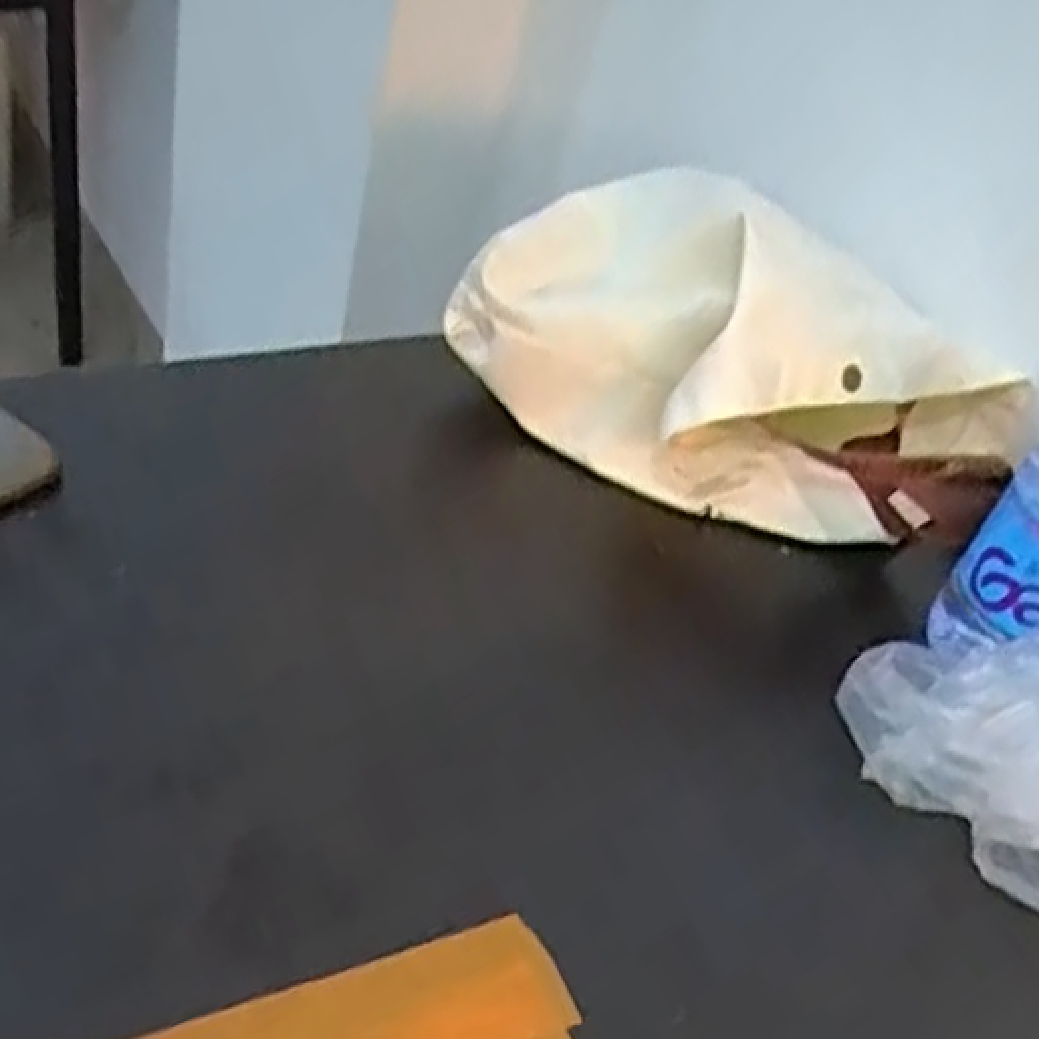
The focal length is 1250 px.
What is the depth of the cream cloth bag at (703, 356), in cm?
61.7
